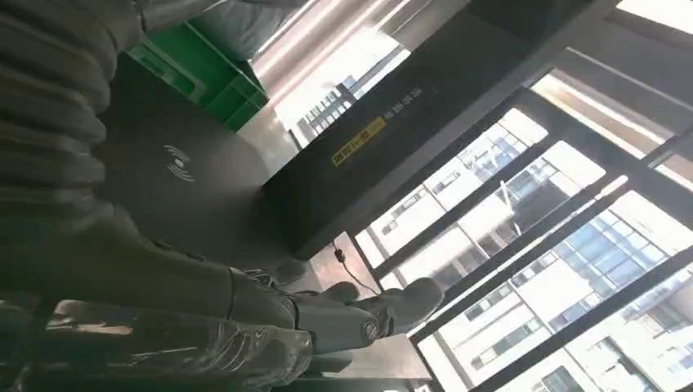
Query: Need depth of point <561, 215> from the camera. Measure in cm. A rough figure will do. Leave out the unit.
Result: 258
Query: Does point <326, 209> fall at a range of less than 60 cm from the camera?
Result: yes
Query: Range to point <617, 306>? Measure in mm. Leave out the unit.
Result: 2120
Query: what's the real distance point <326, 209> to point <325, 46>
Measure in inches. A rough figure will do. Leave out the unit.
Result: 147
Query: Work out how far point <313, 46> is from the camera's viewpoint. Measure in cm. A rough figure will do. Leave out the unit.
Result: 387
